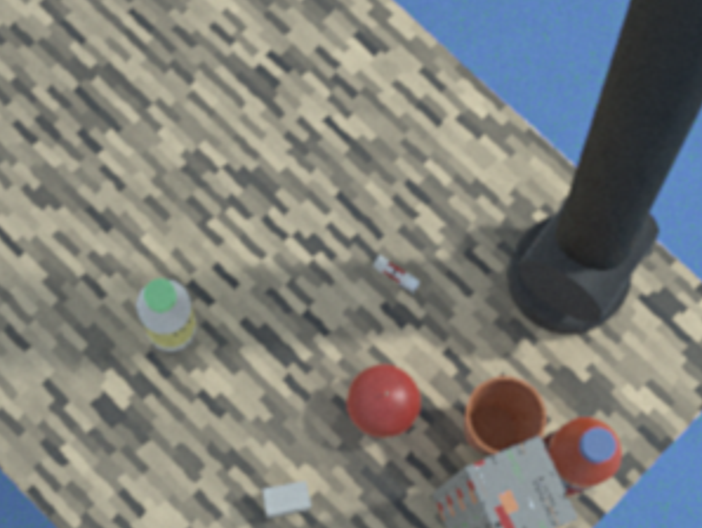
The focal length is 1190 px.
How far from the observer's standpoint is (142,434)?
1184 mm

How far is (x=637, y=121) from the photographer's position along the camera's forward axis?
0.856 m

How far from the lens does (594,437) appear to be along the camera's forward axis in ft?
3.503

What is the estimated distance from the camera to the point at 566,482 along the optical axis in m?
1.111

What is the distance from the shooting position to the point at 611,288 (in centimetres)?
113.0

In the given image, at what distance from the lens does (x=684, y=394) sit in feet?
4.040

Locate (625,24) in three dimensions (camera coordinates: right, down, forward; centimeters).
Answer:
(17.9, -15.5, 79.7)

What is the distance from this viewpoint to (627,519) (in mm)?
1974

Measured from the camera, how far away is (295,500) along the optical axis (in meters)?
1.138

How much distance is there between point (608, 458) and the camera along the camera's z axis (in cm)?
106.3

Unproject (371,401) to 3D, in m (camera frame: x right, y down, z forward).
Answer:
(0.019, 0.133, 1.143)
